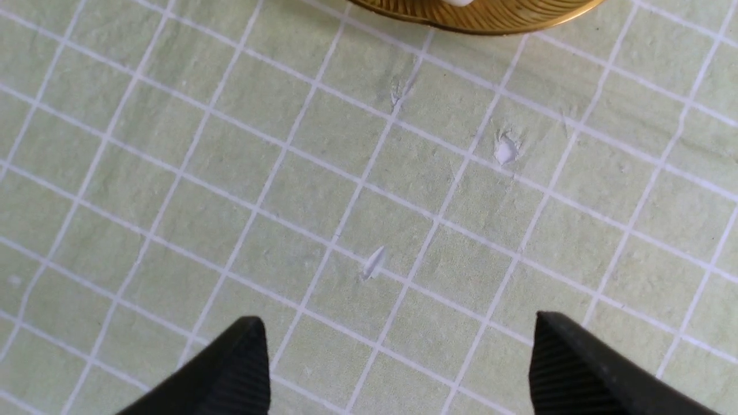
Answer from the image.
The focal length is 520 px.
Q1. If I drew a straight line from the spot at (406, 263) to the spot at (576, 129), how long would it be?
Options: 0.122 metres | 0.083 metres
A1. 0.122 metres

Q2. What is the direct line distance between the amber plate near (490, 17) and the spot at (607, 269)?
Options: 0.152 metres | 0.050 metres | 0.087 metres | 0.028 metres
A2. 0.152 metres

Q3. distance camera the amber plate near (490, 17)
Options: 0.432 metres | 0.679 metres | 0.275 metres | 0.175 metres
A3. 0.275 metres

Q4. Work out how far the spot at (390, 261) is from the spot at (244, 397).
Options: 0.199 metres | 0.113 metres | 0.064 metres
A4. 0.199 metres

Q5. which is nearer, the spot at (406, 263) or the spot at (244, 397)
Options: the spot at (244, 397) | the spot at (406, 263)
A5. the spot at (244, 397)

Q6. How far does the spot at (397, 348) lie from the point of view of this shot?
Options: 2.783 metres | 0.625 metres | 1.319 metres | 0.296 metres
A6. 0.296 metres

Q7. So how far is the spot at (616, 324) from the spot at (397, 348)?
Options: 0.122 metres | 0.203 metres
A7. 0.122 metres

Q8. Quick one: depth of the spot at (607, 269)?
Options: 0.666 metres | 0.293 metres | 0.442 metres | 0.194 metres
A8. 0.293 metres

